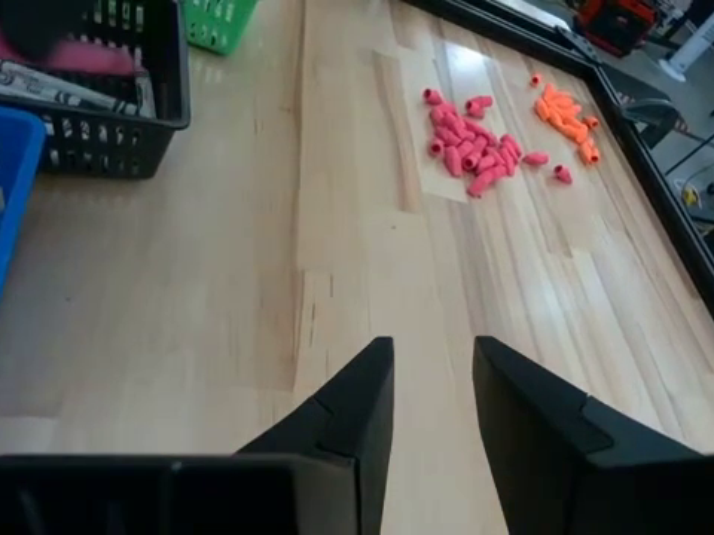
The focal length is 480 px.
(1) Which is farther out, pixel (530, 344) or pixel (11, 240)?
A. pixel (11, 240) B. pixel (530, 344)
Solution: B
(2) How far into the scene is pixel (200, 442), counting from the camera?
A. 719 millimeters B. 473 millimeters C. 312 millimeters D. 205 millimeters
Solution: D
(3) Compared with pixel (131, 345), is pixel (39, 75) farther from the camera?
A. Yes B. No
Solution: A
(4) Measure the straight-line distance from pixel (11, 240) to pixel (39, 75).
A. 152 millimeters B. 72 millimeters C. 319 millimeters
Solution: A
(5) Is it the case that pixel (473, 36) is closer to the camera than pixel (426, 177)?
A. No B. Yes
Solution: A
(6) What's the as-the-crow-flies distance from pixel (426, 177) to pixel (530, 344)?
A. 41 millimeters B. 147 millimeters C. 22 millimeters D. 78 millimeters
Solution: B
